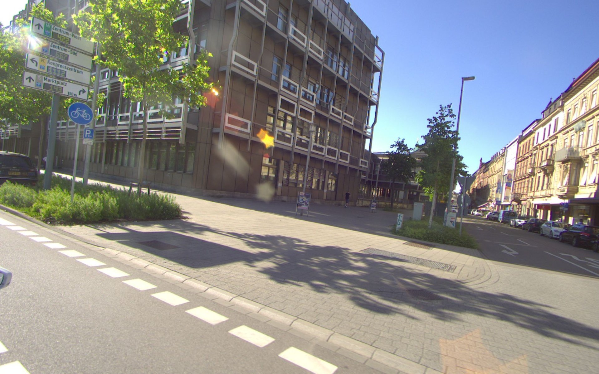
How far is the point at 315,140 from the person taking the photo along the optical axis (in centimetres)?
3095

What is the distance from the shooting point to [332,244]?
9330 millimetres

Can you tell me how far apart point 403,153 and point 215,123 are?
82.1ft

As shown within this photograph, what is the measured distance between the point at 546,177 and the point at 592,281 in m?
42.3

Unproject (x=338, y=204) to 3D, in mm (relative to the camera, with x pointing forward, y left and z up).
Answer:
(35414, -4331, -1052)

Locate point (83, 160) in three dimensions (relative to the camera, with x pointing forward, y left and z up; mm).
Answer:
(33708, 23763, 3617)

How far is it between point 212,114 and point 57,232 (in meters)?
14.9

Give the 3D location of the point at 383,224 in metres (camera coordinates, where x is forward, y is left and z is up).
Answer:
(18.65, -5.00, -1.71)

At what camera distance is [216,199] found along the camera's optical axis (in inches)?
812

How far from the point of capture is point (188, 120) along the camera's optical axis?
21.5 m

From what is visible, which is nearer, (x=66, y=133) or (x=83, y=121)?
(x=83, y=121)

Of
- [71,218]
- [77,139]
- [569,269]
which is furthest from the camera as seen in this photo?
[77,139]

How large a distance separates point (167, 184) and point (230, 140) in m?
5.79

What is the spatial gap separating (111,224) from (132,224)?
52 centimetres

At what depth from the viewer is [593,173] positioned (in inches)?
1164

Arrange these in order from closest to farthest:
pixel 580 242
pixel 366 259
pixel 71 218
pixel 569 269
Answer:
pixel 366 259, pixel 71 218, pixel 569 269, pixel 580 242

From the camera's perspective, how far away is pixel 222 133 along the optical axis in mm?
20149

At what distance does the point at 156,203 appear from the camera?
992 cm

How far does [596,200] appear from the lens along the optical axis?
78.4 feet

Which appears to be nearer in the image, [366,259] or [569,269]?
[366,259]

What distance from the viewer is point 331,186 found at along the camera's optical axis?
111ft

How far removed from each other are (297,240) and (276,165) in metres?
17.7

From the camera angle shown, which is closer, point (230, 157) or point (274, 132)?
point (230, 157)
